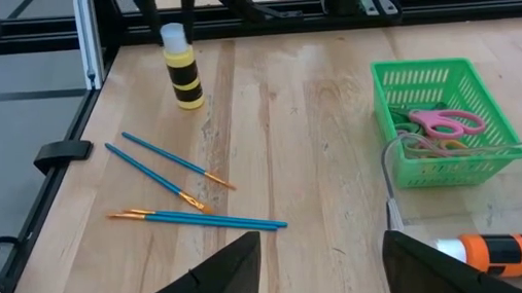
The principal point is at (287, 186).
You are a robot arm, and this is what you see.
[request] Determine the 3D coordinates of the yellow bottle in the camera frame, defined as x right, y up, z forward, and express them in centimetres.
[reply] [-12.3, 15.1, 36.9]
